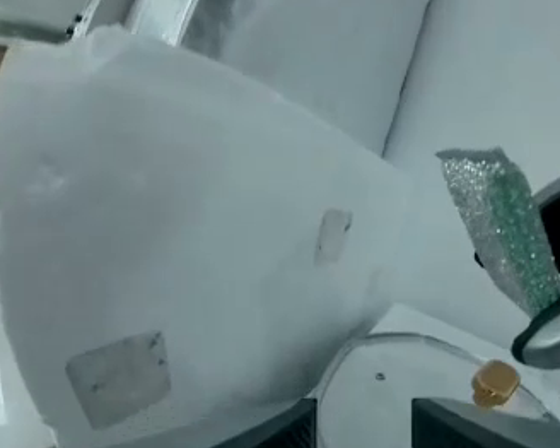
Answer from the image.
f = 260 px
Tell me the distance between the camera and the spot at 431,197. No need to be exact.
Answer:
405 millimetres
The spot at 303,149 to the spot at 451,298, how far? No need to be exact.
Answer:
385 millimetres
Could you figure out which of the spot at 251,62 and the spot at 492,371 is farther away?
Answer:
the spot at 251,62
